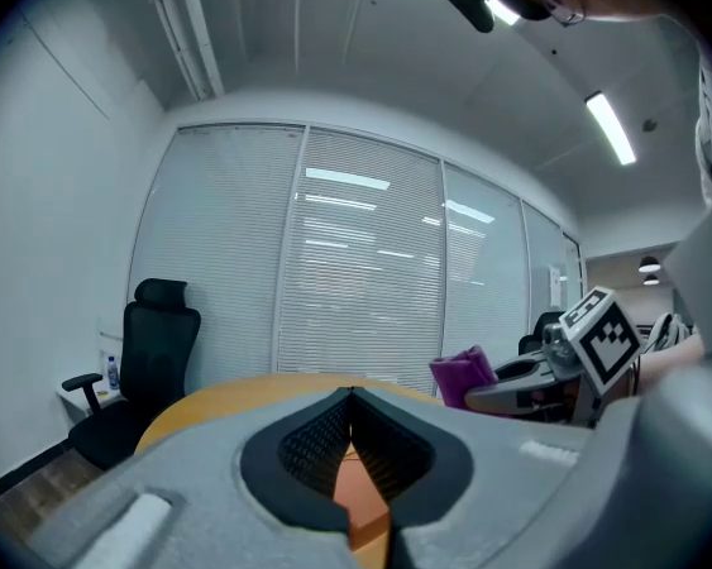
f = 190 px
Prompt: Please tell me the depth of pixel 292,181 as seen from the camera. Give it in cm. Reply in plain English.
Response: The camera sees pixel 292,181 at a depth of 117.1cm.

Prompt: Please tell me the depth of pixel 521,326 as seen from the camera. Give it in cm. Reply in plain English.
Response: The camera sees pixel 521,326 at a depth of 152.9cm.

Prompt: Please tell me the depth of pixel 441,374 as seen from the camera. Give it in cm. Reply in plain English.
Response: The camera sees pixel 441,374 at a depth of 20.9cm.

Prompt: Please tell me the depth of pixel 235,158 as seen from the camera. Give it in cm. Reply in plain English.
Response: The camera sees pixel 235,158 at a depth of 109.7cm.

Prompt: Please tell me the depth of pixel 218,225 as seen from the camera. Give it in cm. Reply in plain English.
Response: The camera sees pixel 218,225 at a depth of 104.2cm.

